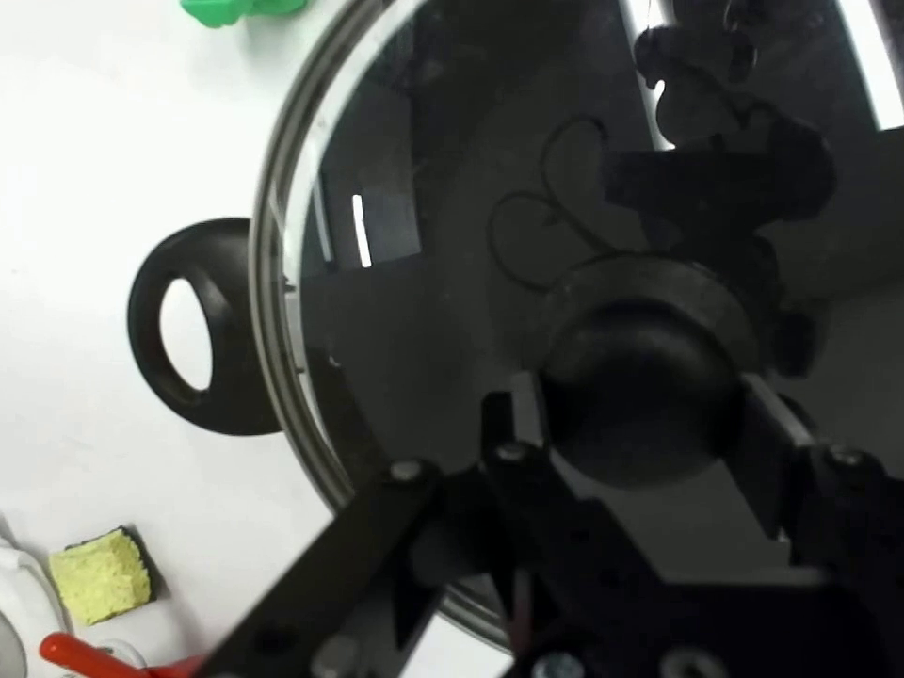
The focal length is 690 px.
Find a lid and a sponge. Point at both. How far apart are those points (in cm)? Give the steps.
Lid: pixel (831, 147), depth ≈ 17.6 cm
Sponge: pixel (100, 568), depth ≈ 42.8 cm
Gap in the image plane ≈ 38.4 cm
Depth gap = 42.8 − 17.6 = 25.2 cm
Straight-line distance = √(gap in the image plane² + depth gap²) = √(38.4² + 25.2²) = 45.9 cm
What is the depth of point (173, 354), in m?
0.40
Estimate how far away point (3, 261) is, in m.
0.42
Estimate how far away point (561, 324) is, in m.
0.16
